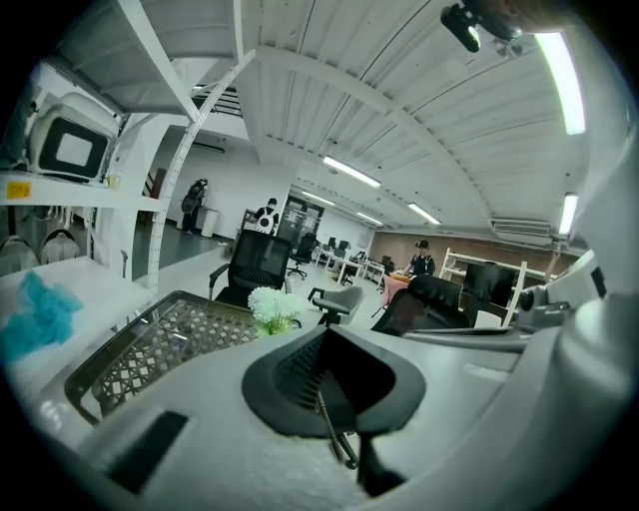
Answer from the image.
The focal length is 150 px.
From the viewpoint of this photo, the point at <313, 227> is 4906 mm away.
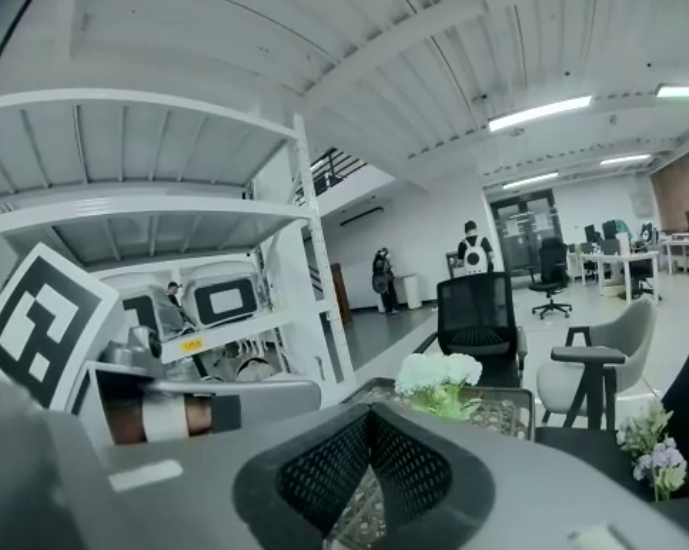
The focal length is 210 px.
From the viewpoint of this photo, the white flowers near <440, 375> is 286 mm away.
